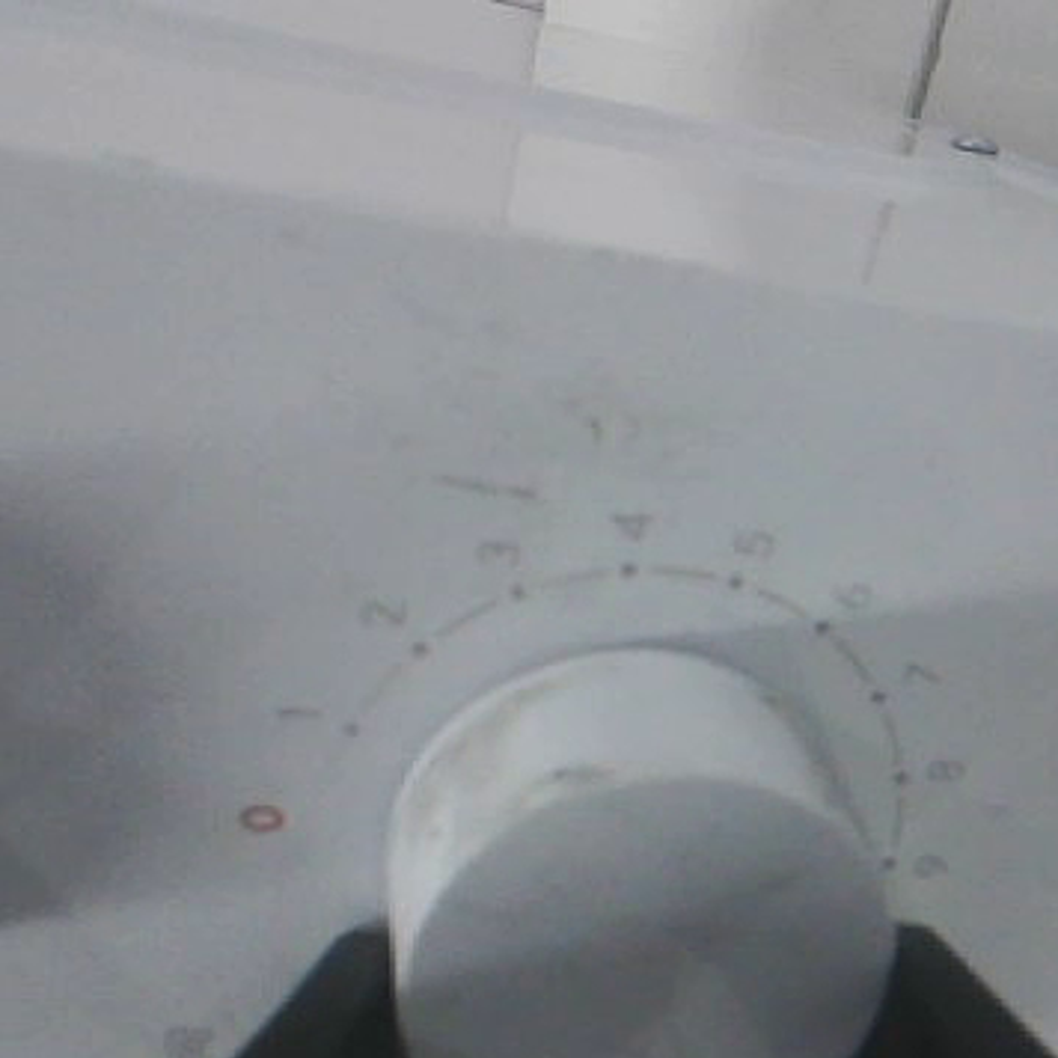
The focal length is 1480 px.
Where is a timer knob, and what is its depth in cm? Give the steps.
Pixel: (646, 863)
Edges: (390, 941), (879, 876)
Apparent span = sqrt((879 - 390)**2 + (941 - 876)**2) = 493 px
True span ~ 3.5 cm
Distance from the camera = focal length * true span / apparent span = 1480 * 3.5 / 493 = 10.5 cm
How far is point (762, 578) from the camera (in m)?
0.113
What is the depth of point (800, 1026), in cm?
11.0
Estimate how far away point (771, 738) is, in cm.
10.7
